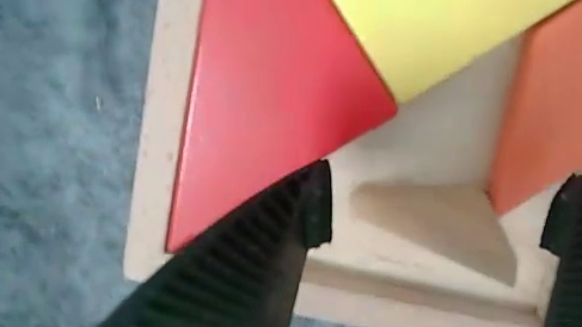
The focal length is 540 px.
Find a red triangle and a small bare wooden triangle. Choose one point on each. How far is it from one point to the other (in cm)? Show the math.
Red triangle: at (286, 85), depth ~ 13.1 cm
Small bare wooden triangle: at (449, 220), depth ~ 13.7 cm
Offset in the image plane ~ 5.3 cm
Depth offset = 13.7 - 13.1 = 0.6 cm
Distance = sqrt(offset in the image plane**2 + depth offset**2) = sqrt(5.3**2 + 0.6**2) = 5.3 cm
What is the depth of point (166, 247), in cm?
14.2
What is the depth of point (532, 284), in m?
0.149
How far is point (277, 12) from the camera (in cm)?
12.8
